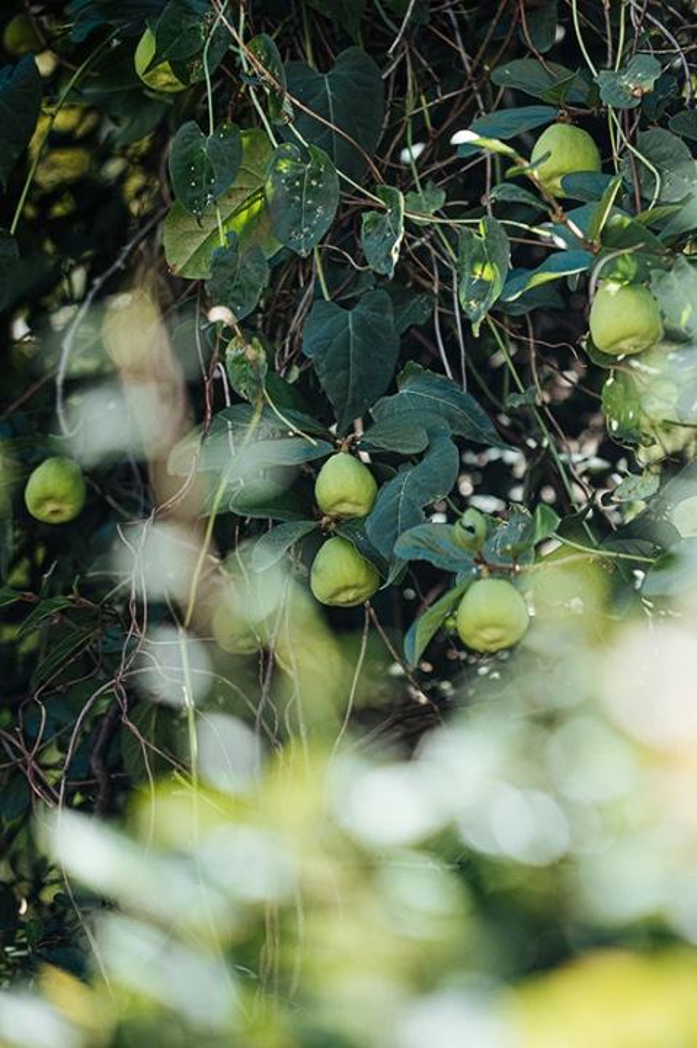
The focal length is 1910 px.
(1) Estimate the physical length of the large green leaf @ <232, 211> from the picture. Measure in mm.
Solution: 106 mm.
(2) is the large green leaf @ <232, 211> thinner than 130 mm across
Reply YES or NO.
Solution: YES.
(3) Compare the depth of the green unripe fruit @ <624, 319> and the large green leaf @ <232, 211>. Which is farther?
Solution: The large green leaf.
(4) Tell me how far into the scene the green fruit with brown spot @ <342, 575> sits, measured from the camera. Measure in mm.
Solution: 1181 mm.
